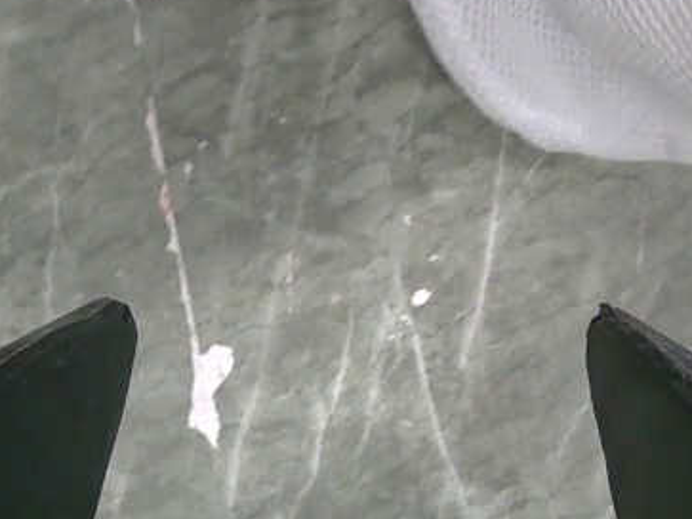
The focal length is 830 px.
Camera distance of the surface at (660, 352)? The depth is 11.3 centimetres.
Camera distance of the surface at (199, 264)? The depth is 27.1 centimetres.
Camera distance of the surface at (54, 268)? The depth is 25.3 centimetres.
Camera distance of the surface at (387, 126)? The depth is 29.5 centimetres.
